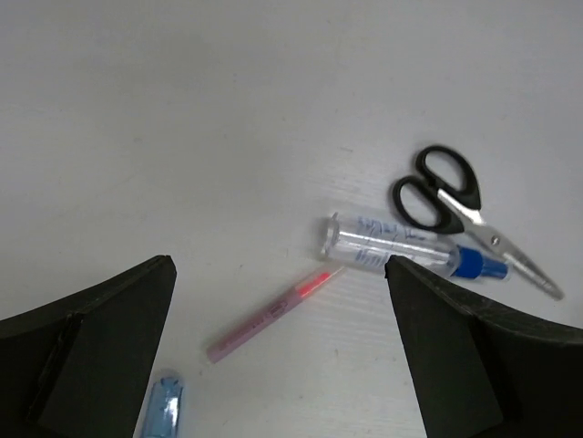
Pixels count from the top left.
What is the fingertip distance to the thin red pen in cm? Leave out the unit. 11.4
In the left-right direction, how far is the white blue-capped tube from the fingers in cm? 7.2 right
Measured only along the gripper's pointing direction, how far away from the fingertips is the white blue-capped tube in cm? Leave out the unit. 5.9
